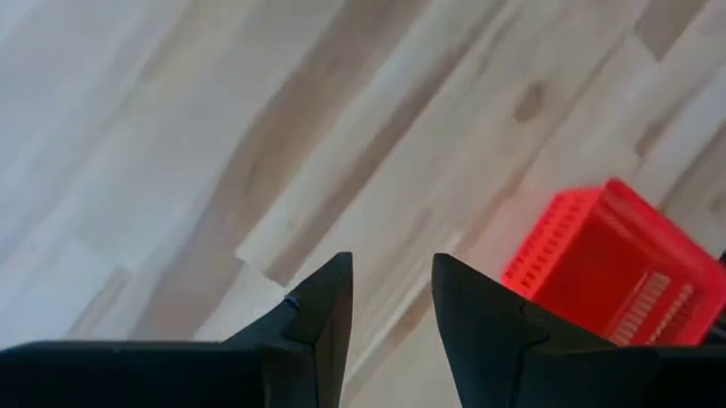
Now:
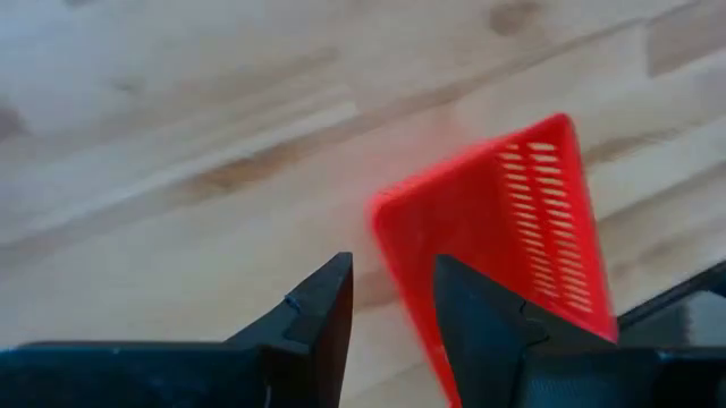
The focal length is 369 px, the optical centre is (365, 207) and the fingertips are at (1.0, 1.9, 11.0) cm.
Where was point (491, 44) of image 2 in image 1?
[523, 131]
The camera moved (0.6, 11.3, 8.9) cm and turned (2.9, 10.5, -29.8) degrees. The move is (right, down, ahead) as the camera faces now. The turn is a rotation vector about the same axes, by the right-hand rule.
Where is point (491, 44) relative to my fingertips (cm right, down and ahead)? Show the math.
Match in image 1: (523, 131)
Lens distortion: small
Corrected for the turn = (523, 131) rotated by (-2.9, -10.5, 29.8) degrees = (461, 220)
Parallax in y = 220 − 44 = 176 px
Pixels from centre = 220 − 207 = 13 px
Depth = (focal length × move down − pixels from centre × move ahead) / parallax = (369 × 11.3 − 13 × 8.9) / 176 = (4169.7 − 115.7) / 176 = 4054 / 176 = 23.0 cm
Right of the camera = (x − centre x) × depth / focal length = (491 − 365) × 23.0 / 369 = 7.9 cm
Down from the camera = (y − centre y) × depth / focal length = (44 − 207) × 23.0 / 369 = -10.2 cm
From the fingertips = (right, down, depth) − fingertips = (7.9, -10.2, 23.0) − (1.0, 1.9, 11.0) = (6.9, -12.1, 12.0) cm
Between the fingers? no
